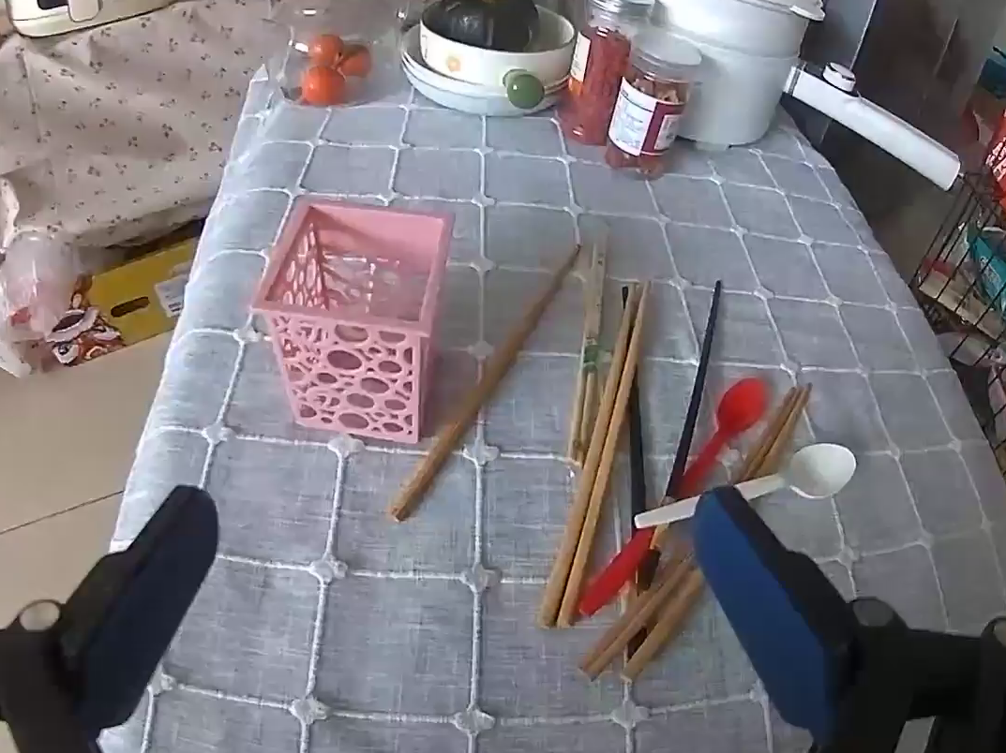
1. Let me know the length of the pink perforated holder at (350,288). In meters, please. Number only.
0.117
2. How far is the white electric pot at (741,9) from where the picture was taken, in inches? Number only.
15.2
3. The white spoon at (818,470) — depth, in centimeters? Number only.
29.4
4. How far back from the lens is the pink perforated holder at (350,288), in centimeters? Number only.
30.7
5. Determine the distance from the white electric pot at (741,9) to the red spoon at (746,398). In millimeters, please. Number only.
324
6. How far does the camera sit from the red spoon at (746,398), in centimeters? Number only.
32.4
